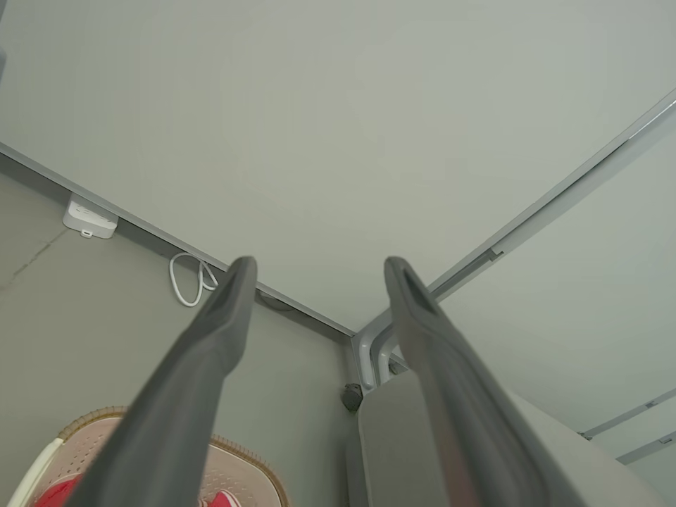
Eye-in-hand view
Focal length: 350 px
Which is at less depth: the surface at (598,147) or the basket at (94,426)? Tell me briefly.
I'd say the basket at (94,426).
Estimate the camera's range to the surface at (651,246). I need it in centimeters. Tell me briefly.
Estimated at 85.0 cm.
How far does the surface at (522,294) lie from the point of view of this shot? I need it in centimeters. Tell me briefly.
Approximately 92.4 cm.
